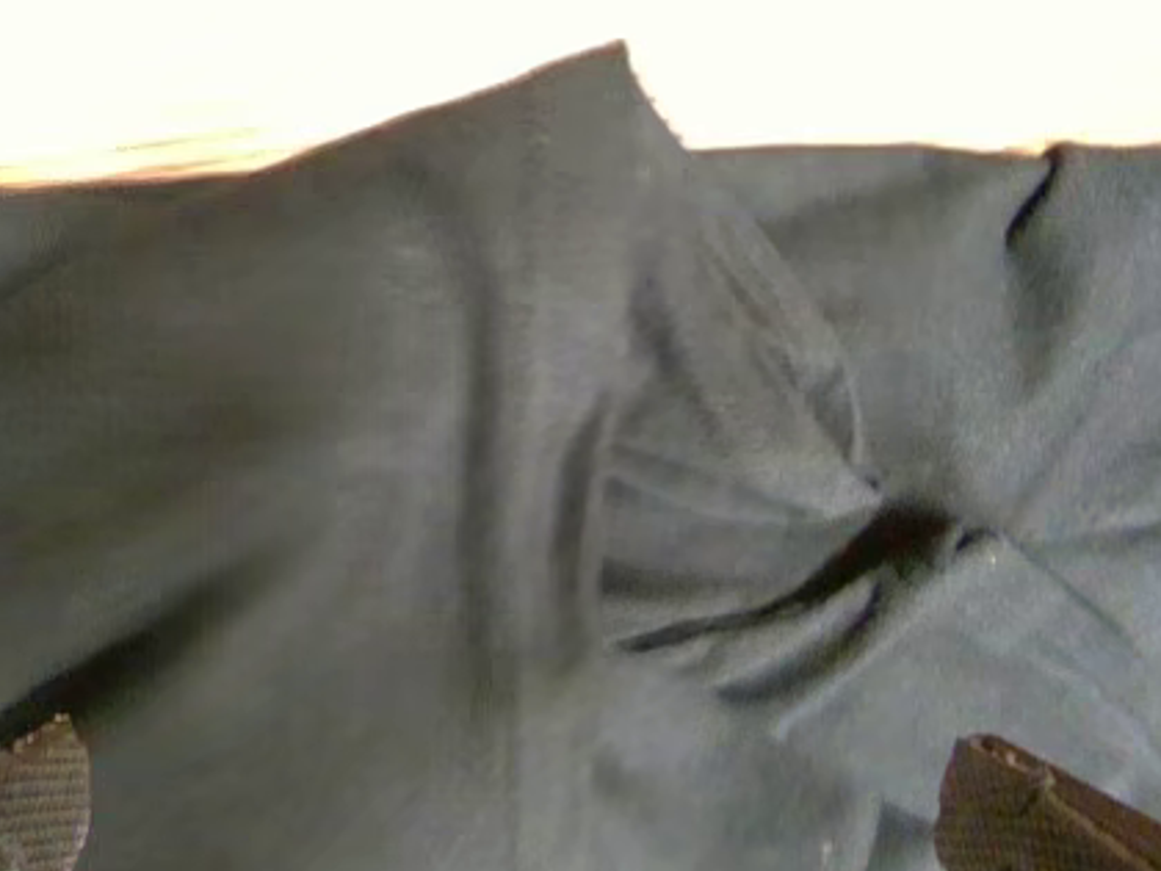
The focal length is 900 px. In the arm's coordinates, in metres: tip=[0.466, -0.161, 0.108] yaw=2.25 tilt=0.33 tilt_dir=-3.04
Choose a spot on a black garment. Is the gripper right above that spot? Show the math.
Black garment: at (534, 476)
Going straight down, the gripper lands at: (425, 508)
Offset right in the picture ≈ 0.026 m
Offset up in the picture ≈ 0.006 m
Picture right, in the arm's axes = (cos(yaw), sin(yaw)) = (cos(2.25), sin(2.25)) = (-0.628, 0.778)
Picture up, in the arm's axes = (-sin(yaw), cos(yaw)) = (-0.778, -0.628)
Move = offset right × picture right + offset up × picture up = 0.026 × (-0.628, 0.778) + 0.006 × (-0.778, -0.628) = (-0.021, 0.016) m
New position = tip + move = (0.466, -0.161) + (-0.021, 0.016) = (0.445, -0.145) m
Length of the move = √((-0.021)² + 0.016²) = 0.026 m
Lined up (within 0.02 m)? 0.026 ≥ 0.02, so no
